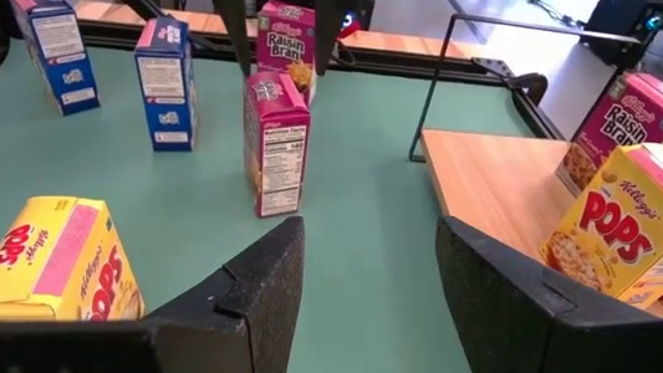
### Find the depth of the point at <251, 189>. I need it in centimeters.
40.9 cm or so.

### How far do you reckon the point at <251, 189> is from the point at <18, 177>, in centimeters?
Somewhere around 22.8 cm.

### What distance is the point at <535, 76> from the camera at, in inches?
About 24.7 in.

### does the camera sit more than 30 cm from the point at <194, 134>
Yes.

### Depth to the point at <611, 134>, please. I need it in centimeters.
It's about 37.0 cm away.

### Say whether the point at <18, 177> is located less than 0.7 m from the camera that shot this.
Yes.

